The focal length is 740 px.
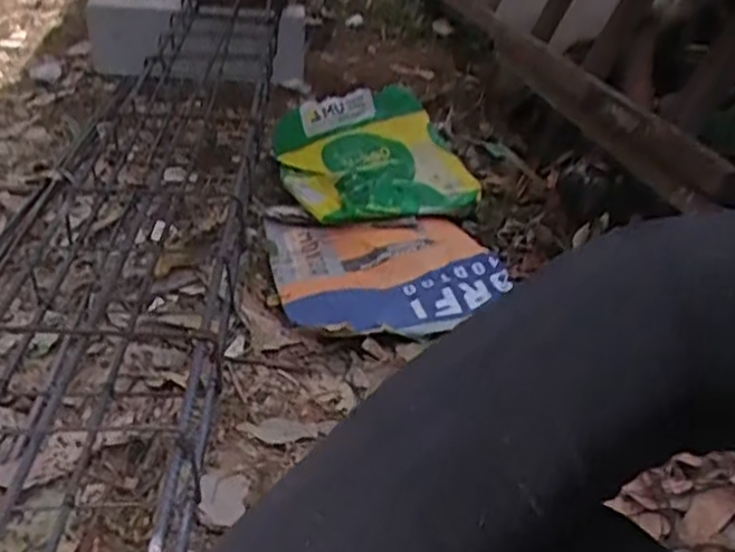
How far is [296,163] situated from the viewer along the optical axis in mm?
1443

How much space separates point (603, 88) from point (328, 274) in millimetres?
512

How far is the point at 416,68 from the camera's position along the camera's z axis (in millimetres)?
1720

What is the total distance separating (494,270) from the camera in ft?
3.804

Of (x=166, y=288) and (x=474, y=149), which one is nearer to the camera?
(x=166, y=288)

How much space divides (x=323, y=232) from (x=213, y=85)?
0.420 m

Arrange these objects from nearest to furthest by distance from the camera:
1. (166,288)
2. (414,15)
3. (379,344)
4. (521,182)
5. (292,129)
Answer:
(379,344), (166,288), (521,182), (292,129), (414,15)

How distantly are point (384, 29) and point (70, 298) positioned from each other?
114.9 cm

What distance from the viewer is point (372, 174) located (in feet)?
4.362

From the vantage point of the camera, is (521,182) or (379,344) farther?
(521,182)

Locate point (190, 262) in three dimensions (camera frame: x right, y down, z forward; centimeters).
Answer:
(-29.0, -2.3, 121.4)

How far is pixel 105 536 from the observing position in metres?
0.813

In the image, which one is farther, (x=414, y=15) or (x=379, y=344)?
(x=414, y=15)

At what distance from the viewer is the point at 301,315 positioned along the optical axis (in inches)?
44.46

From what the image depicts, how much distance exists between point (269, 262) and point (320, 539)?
1.054 meters

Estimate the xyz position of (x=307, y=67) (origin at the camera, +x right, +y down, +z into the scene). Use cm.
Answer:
(-14.3, -50.0, 178.1)

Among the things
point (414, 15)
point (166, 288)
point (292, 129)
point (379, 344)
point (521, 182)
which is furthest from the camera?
point (414, 15)

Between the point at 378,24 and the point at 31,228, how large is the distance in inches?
43.50

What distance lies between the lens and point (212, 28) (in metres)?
1.426

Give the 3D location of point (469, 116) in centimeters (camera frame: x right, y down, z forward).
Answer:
(20.9, -32.6, 152.0)

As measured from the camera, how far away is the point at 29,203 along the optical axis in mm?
1307

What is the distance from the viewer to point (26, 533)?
815 millimetres

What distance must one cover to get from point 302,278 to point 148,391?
1.083 feet
